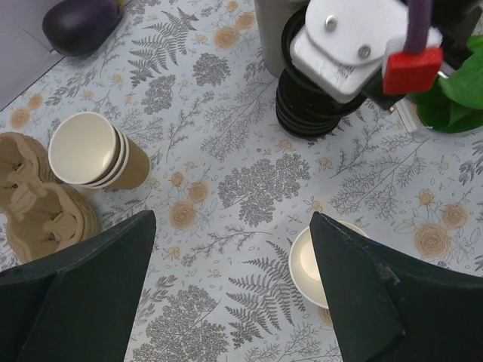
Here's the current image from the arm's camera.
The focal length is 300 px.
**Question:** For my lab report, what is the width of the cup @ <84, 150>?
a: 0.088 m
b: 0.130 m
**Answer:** a

